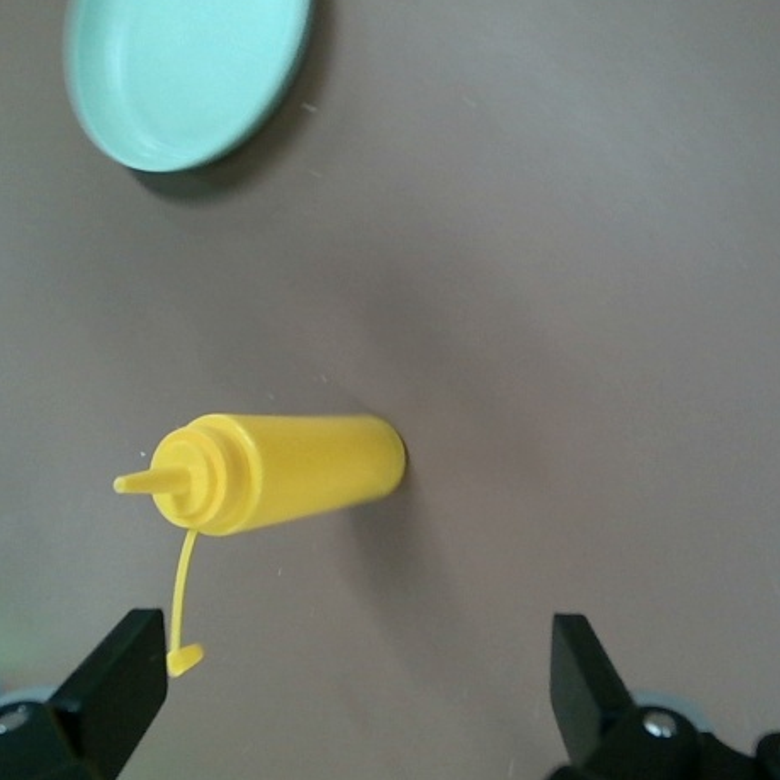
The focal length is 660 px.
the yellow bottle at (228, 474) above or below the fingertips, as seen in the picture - Above
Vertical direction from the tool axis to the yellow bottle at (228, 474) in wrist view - Up
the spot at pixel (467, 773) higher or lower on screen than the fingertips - Lower
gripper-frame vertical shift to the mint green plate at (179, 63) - 24.7 cm up
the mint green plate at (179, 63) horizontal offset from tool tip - 14.3 cm left
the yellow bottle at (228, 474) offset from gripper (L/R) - 5.4 cm left
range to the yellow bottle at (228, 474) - 24.1 cm
